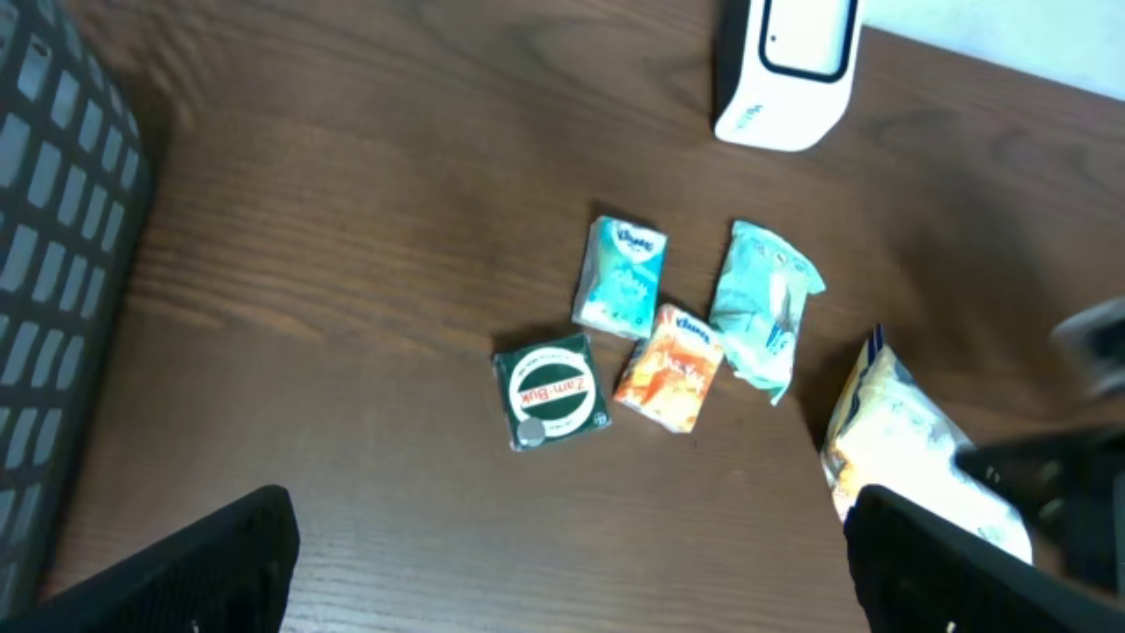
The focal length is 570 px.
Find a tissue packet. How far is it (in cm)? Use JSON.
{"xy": [767, 282], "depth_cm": 39.9}
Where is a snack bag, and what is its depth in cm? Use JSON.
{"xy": [677, 359], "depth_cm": 37.7}
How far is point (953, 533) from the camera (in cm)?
7.3
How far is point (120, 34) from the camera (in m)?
0.369
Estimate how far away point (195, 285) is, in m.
0.350
